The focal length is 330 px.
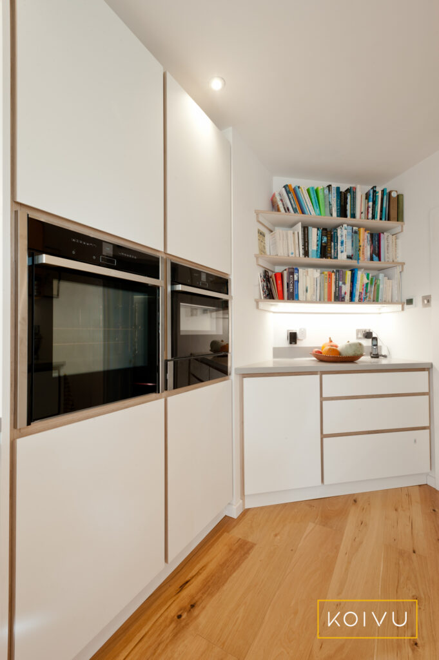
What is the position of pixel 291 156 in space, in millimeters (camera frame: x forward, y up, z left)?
(2516, 1309, -541)

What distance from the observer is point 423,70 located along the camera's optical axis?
172 cm

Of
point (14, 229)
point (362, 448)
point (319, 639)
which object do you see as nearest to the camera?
point (14, 229)

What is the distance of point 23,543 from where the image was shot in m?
0.89

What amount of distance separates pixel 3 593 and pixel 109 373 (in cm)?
64

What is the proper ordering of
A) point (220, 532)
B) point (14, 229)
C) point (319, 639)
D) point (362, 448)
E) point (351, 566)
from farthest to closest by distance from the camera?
1. point (362, 448)
2. point (220, 532)
3. point (351, 566)
4. point (319, 639)
5. point (14, 229)

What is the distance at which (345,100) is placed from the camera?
192 centimetres

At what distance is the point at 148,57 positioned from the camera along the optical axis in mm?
1411

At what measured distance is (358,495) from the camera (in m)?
2.35

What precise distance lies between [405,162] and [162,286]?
237cm

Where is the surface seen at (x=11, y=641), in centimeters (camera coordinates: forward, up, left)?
(86, -81, 54)

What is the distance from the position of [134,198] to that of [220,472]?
1508mm

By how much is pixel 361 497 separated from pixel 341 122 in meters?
2.51

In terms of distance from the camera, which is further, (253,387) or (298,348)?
(298,348)

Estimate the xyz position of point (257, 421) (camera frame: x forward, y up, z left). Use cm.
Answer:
(214, -59, -24)

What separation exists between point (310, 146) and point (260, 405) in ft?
6.07

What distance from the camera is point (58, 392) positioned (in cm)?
100

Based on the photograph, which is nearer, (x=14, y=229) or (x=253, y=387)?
(x=14, y=229)

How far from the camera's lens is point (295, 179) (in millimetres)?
2871

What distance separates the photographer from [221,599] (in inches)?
56.0

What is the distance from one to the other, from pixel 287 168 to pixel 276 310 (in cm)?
116

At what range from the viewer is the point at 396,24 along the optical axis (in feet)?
4.77

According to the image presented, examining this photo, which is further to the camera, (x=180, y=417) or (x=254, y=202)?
(x=254, y=202)
